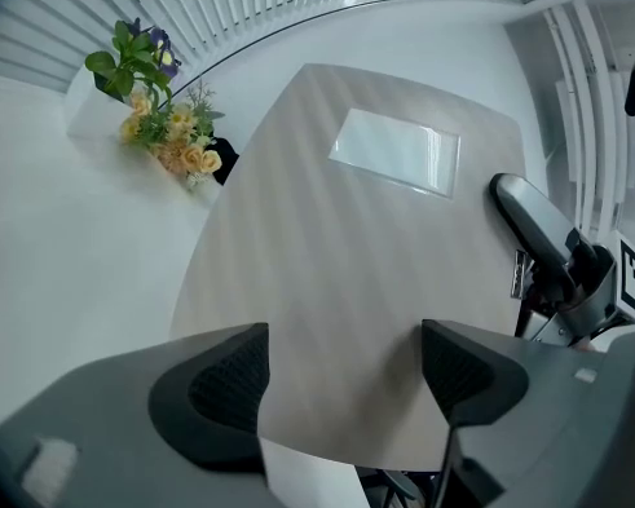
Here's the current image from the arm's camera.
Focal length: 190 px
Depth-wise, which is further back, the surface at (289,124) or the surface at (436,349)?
The surface at (289,124).
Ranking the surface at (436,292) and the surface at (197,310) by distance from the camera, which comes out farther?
The surface at (197,310).
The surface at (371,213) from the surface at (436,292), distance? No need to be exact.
2 inches.
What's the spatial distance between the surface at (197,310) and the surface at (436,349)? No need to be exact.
5 inches.
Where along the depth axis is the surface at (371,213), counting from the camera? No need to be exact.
4 inches.
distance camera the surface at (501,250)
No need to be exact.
4 inches.
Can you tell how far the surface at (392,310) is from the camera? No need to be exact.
4 inches.
